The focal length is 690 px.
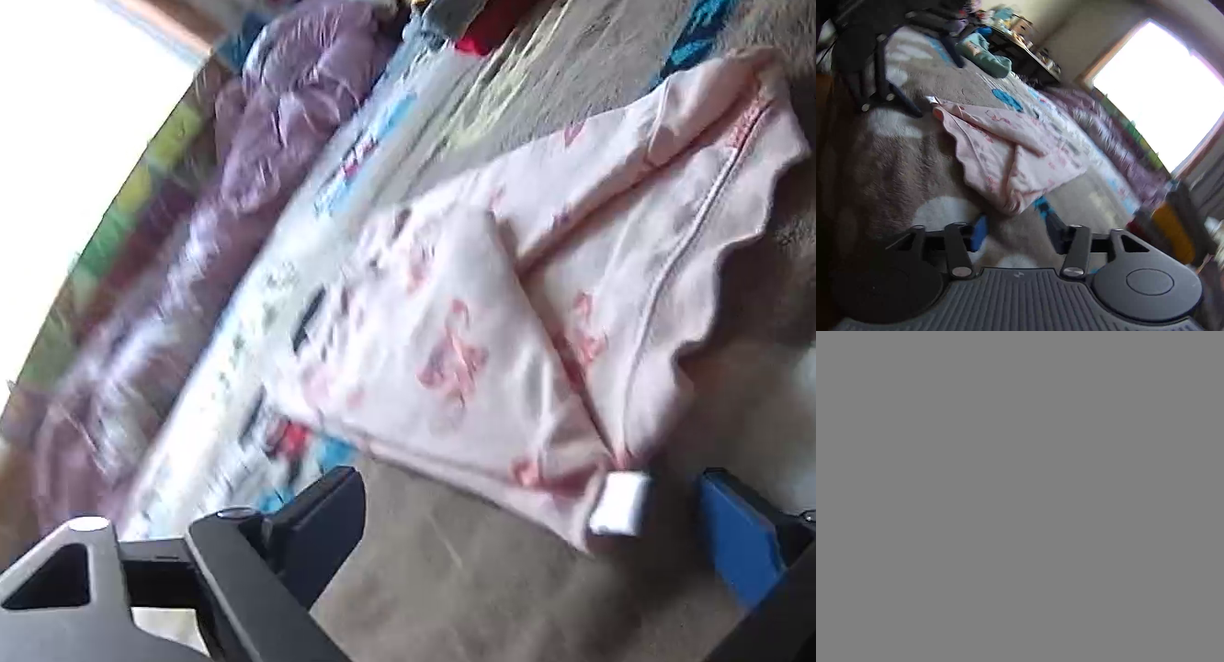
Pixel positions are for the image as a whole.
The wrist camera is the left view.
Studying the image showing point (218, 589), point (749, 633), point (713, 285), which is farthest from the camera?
point (713, 285)

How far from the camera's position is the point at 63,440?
59.24 inches

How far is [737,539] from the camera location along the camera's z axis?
106 millimetres

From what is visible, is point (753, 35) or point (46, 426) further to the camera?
point (46, 426)

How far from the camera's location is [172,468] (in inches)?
36.34

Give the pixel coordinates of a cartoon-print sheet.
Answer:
(268, 320)

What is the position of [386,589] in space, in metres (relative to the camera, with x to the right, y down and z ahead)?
(-0.009, 0.082, 0.211)

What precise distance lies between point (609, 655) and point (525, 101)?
1.111 feet

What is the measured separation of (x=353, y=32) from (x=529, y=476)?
4.937 feet

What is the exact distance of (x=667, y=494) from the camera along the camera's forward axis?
137 mm

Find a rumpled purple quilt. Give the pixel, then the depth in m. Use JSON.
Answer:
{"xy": [285, 119], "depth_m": 1.554}

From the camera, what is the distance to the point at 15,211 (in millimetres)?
1708

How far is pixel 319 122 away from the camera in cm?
150.1

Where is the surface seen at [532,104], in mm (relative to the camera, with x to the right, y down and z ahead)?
(69, -132, 380)

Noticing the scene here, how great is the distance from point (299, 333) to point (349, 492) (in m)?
0.443

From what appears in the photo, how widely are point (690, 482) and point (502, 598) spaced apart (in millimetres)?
57

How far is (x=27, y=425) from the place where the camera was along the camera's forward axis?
5.453 feet

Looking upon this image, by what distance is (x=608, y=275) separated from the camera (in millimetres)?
196

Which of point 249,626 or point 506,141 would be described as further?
point 506,141
